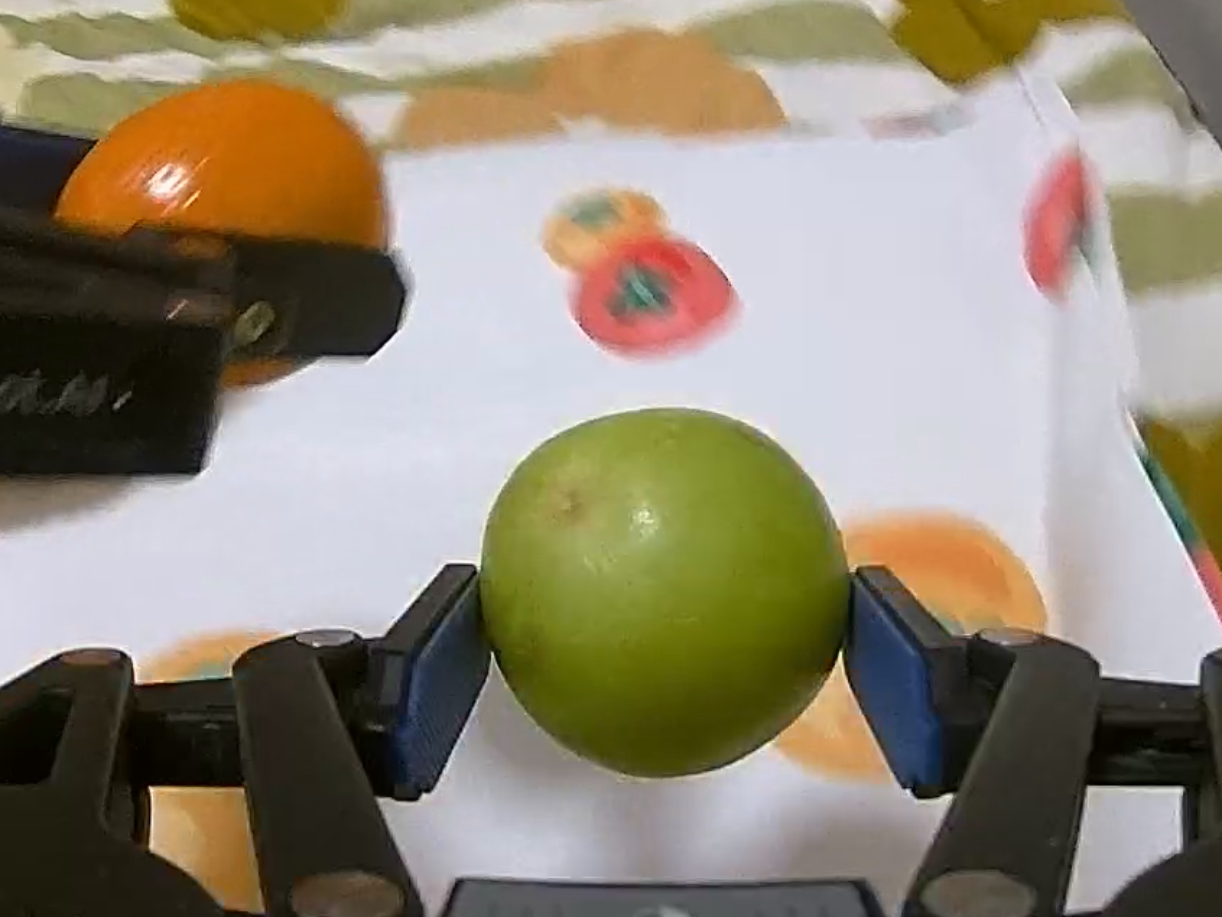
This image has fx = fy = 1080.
Were the photo reflected across its vertical midline, where would the large orange at (226, 158) end up, right or left?
=> Right.
Which way must the camera pan, right or left, for the large orange at (226, 158) to arrive at the middle of the frame?
=> Left.
